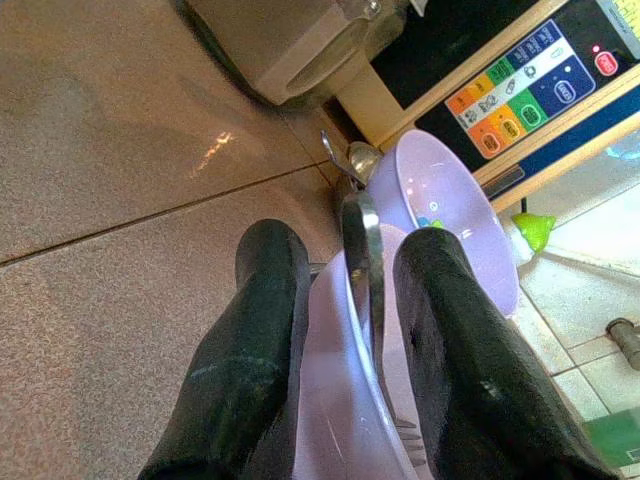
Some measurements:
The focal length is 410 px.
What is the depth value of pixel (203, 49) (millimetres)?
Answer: Close to 273 mm.
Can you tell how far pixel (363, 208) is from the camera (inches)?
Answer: That's 4.3 in.
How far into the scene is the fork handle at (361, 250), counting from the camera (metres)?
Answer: Looks like 0.108 m.
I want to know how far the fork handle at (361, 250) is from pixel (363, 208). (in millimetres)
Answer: My estimate is 11 mm.
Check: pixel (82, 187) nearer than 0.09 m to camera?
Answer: No.
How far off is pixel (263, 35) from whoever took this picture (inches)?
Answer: Estimated at 10.0 in.
